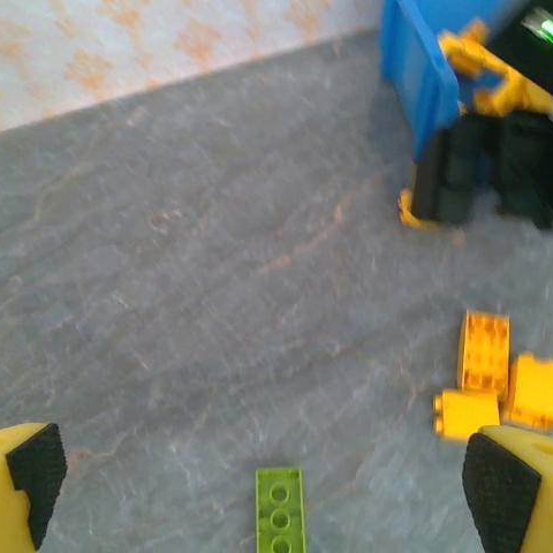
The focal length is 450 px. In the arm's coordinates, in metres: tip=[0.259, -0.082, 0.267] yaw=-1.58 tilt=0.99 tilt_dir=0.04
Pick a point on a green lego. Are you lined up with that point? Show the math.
Green lego: pixel (280, 506)
Going straight down, the gripper lands at: (297, 515)
Gap right in the picture ≈ -0.011 m
Gap up in the picture ≈ 0.006 m
Picture right, in the arm's axes = (cos(yaw), sin(yaw)) = (cos(-1.58), sin(-1.58)) = (-0.009, -1.000)
Picture up, in the arm's axes = (-sin(yaw), cos(yaw)) = (1.000, -0.009)
Move = gap right × picture right + gap up × picture up = -0.011 × (-0.009, -1.000) + 0.006 × (1.000, -0.009) = (0.006, 0.011) m
Goal = tip + move = (0.259, -0.082) + (0.006, 0.011) = (0.265, -0.071) m
Length of the move = √(0.006² + 0.011²) = 0.013 m
Lined up (within 0.02 m)? 0.013 < 0.02, so yes
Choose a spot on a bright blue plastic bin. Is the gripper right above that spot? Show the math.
Bright blue plastic bin: pixel (423, 80)
Going straight down, the gripper lands at: (297, 515)
Gap right in the picture ≈ 0.135 m
Gap up in the picture ≈ 0.349 m
Picture right, in the arm's axes = (cos(yaw), sin(yaw)) = (cos(-1.58), sin(-1.58)) = (-0.009, -1.000)
Picture up, in the arm's axes = (-sin(yaw), cos(yaw)) = (1.000, -0.009)
Move = gap right × picture right + gap up × picture up = 0.135 × (-0.009, -1.000) + 0.349 × (1.000, -0.009) = (0.348, -0.138) m
Goal = tip + move = (0.259, -0.082) + (0.348, -0.138) = (0.607, -0.220) m
Length of the move = √(0.348² + (-0.138)²) = 0.374 m
Lined up (within 0.02 m)? 0.374 ≥ 0.02, so no
